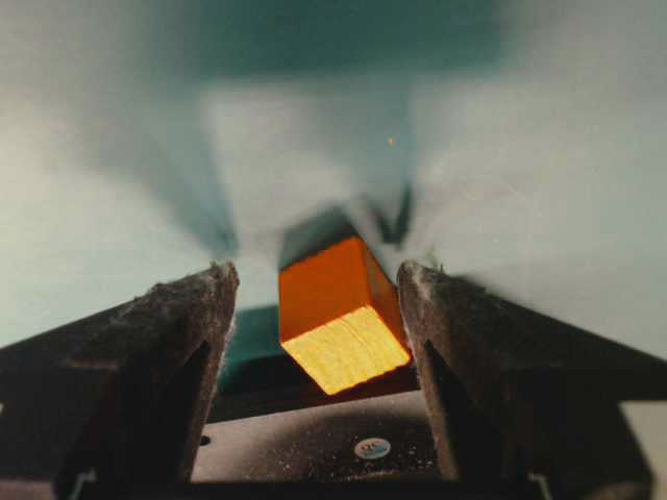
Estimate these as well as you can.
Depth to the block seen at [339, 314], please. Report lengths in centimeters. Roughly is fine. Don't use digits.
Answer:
Seventeen centimetres.
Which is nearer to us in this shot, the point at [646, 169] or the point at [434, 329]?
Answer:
The point at [434, 329].
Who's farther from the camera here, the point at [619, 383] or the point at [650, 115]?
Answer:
The point at [650, 115].
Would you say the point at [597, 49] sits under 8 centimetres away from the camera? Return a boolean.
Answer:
False
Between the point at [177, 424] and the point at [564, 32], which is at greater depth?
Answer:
The point at [564, 32].
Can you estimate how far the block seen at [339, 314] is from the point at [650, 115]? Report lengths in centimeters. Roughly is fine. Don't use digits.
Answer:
Nine centimetres.
